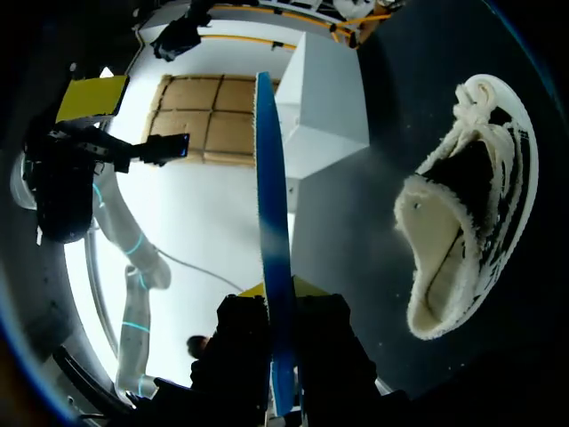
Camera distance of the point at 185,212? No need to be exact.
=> about 1.3 metres
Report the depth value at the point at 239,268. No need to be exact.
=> about 1.4 metres
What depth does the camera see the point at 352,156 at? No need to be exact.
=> about 0.4 metres
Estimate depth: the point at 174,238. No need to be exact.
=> about 1.3 metres
